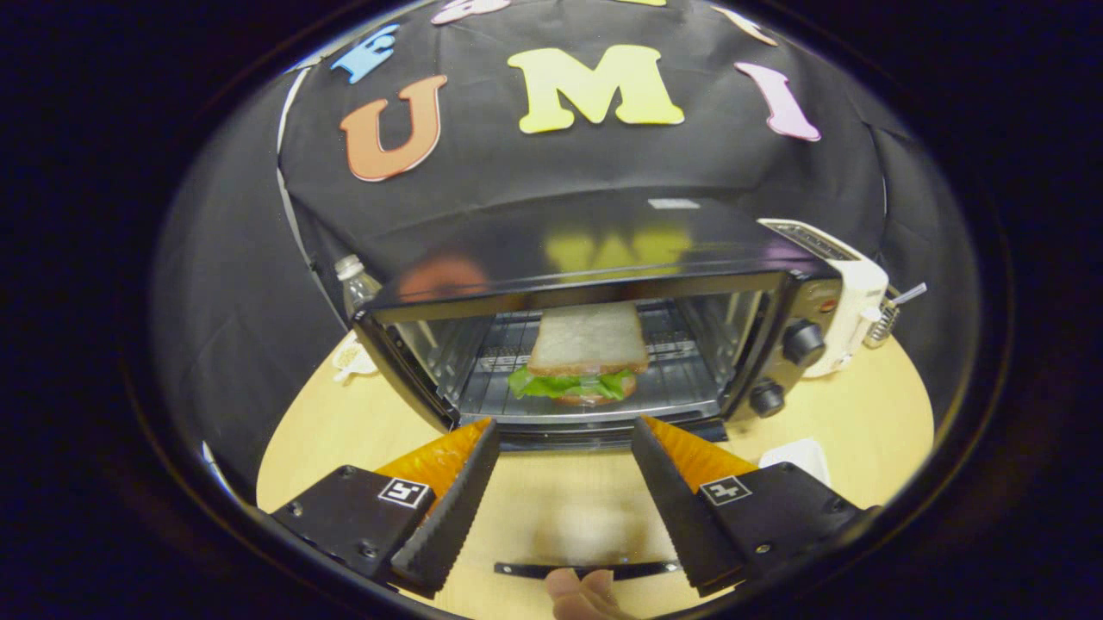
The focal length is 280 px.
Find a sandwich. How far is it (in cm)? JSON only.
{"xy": [588, 360], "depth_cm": 25.3}
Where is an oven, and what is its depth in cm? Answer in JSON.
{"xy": [733, 291], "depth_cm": 13.3}
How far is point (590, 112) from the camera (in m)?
0.41
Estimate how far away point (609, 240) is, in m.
0.20
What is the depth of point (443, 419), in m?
0.23
